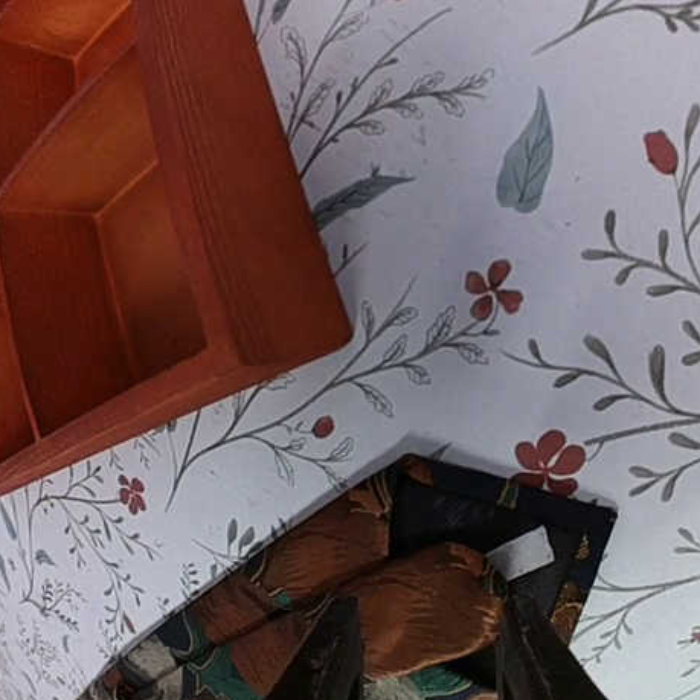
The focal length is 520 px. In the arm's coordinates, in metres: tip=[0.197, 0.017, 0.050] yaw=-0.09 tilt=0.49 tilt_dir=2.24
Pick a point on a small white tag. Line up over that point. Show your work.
Small white tag: pixel (528, 552)
Spot straight below the gripper: (477, 541)
Offset right in the image: about 0.013 m
Offset up in the image: about -0.002 m
Image right, in the arm's axes = (cos(yaw), sin(yaw)) = (cos(-0.09), sin(-0.09)) = (0.996, -0.090)
Image up, in the arm's axes = (-sin(yaw), cos(yaw)) = (0.090, 0.996)
Move = offset right * image right + offset up * image up = 0.013 * (0.996, -0.090) + (-0.002) * (0.090, 0.996) = (0.013, -0.003) m
New position = tip + move = (0.197, 0.017) + (0.013, -0.003) = (0.210, 0.014) m
Length of the move = sqrt(0.013^2 + (-0.003)^2) = 0.013 m
Already lined up (within 0.02 m)? 0.013 < 0.02, so yes
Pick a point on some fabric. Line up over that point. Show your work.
Fabric: pixel (401, 543)
Spot straight below the gripper: (477, 541)
Offset right in the image: about -0.021 m
Offset up in the image: about -0.004 m
Image right, in the arm's axes = (cos(yaw), sin(yaw)) = (cos(-0.09), sin(-0.09)) = (0.996, -0.090)
Image up, in the arm's axes = (-sin(yaw), cos(yaw)) = (0.090, 0.996)
Move = offset right * image right + offset up * image up = -0.021 * (0.996, -0.090) + (-0.004) * (0.090, 0.996) = (-0.021, -0.002) m
New position = tip + move = (0.197, 0.017) + (-0.021, -0.002) = (0.176, 0.015) m
Length of the move = sqrt((-0.021)^2 + (-0.002)^2) = 0.021 m
Already lined up (within 0.02 m)? 0.021 >= 0.02, so no
